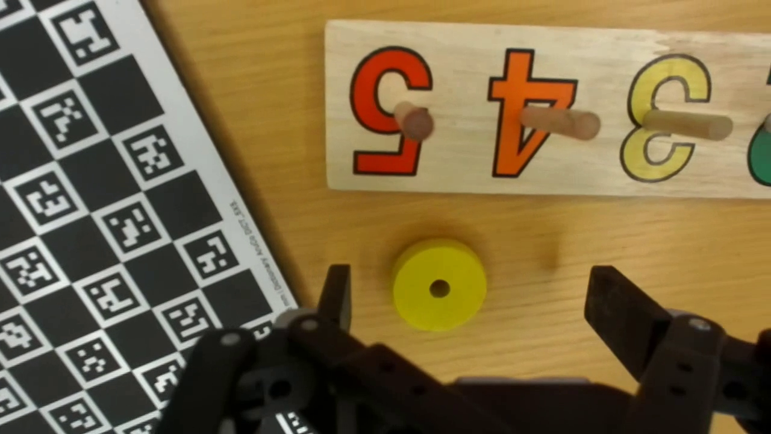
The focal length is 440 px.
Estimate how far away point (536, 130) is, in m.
0.147
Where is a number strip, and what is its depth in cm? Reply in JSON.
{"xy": [458, 151], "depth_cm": 14.8}
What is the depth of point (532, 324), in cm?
18.4
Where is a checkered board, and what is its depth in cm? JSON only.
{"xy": [127, 199], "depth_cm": 15.2}
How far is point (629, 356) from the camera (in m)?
0.133
